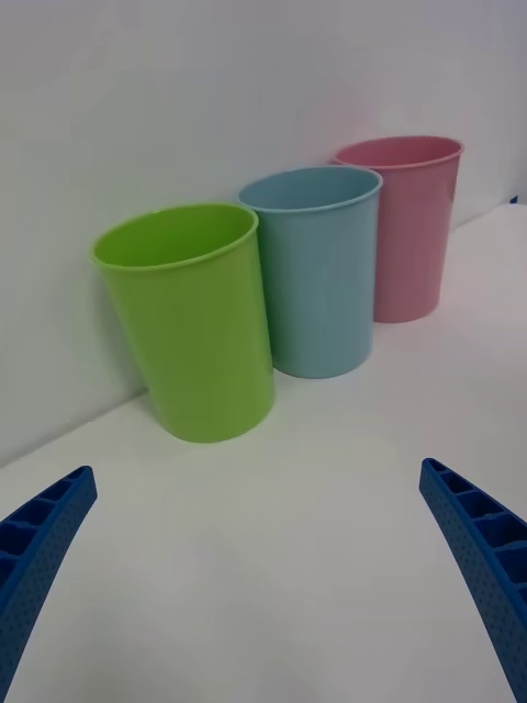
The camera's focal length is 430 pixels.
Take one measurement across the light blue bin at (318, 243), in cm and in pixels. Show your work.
Actual size ≈ 26.9 cm
Opposite edges: (310, 168), (310, 377)
Size in pixels = 377 - 168 = 209 px
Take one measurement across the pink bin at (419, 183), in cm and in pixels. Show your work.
Actual size ≈ 25.2 cm
Opposite edges: (394, 138), (437, 304)
Size in pixels = sqrt((437 - 394)^2 + (304 - 138)^2) = 171 px
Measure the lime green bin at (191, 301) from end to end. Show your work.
Actual size ≈ 26.5 cm
Opposite edges: (172, 209), (195, 441)
Size in pixels = sqrt((195 - 172)^2 + (441 - 209)^2) = 233 px
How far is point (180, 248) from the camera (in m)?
0.504
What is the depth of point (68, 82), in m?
0.394
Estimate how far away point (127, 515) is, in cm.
43.2
